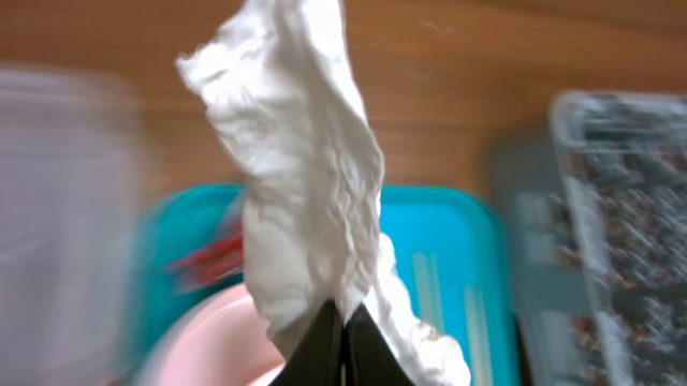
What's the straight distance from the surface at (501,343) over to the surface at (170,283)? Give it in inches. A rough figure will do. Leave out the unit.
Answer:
12
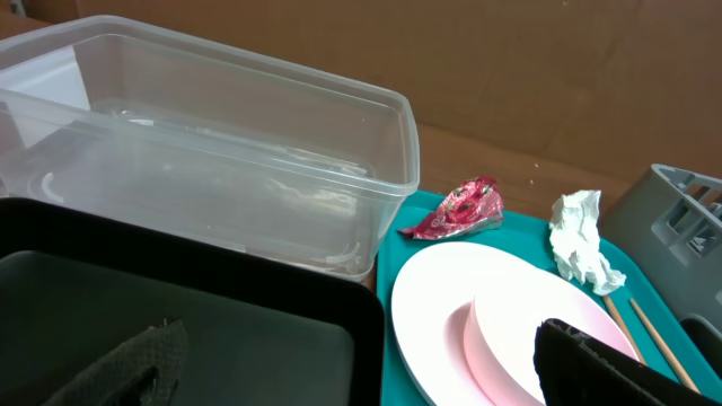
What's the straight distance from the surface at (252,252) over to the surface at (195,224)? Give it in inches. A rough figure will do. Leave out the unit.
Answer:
2
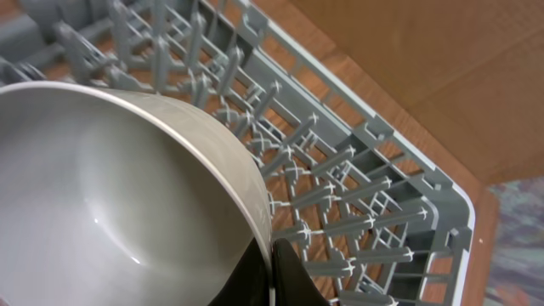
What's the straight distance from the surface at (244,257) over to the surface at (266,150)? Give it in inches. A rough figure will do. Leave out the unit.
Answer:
10
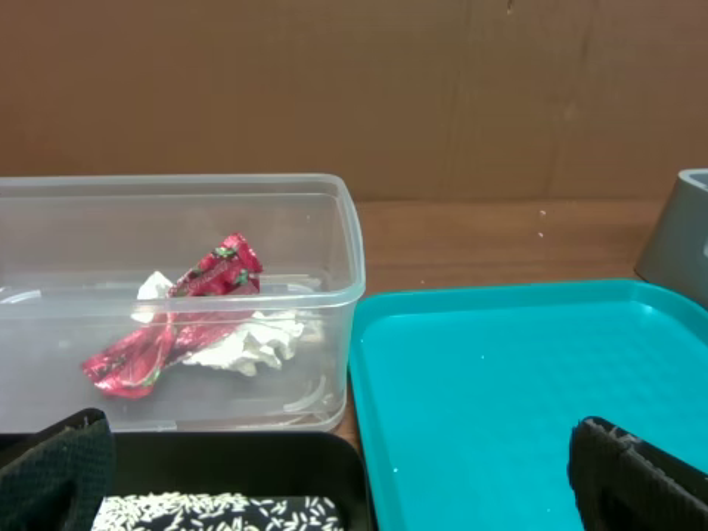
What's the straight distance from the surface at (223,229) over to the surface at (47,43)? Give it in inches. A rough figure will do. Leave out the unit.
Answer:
13
